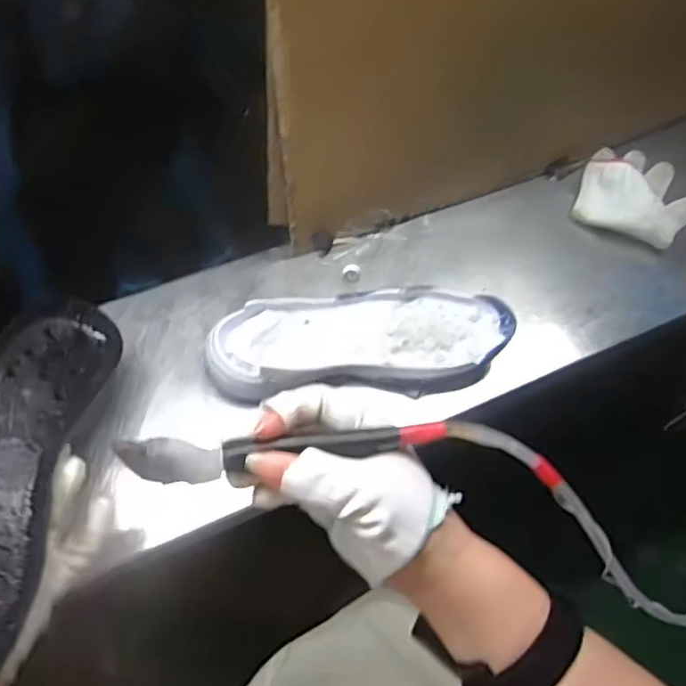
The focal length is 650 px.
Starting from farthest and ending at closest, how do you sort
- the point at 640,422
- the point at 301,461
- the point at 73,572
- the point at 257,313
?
the point at 640,422 → the point at 257,313 → the point at 73,572 → the point at 301,461

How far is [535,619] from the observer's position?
0.33m

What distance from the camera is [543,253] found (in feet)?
2.23

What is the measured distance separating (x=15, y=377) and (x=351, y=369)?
10.62 inches

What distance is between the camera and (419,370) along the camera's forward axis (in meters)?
0.59

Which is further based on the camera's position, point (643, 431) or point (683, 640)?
point (683, 640)

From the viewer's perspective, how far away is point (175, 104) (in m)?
0.67

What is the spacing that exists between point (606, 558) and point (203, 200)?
51.8 cm

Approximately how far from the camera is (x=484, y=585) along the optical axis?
1.087ft

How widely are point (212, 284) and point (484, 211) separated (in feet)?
0.98

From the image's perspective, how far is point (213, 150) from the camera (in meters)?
0.69

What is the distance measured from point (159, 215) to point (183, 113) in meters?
0.11

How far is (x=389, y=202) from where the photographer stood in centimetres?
69.3

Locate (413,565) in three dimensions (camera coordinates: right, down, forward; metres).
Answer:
(0.036, 0.112, 0.331)

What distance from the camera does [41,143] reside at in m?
0.68

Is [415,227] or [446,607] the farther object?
[415,227]

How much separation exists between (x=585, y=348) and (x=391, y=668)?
0.34 m

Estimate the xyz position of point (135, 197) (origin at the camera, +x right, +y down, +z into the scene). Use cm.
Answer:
(-22.5, -15.8, 69.8)

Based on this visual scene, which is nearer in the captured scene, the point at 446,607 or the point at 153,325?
the point at 446,607

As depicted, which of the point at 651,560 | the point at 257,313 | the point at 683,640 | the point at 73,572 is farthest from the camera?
the point at 683,640

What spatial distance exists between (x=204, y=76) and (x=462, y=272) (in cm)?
33.6

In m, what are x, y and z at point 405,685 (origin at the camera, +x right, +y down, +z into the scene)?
(0.050, 0.275, 0.532)

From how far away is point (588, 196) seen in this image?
28.19 inches
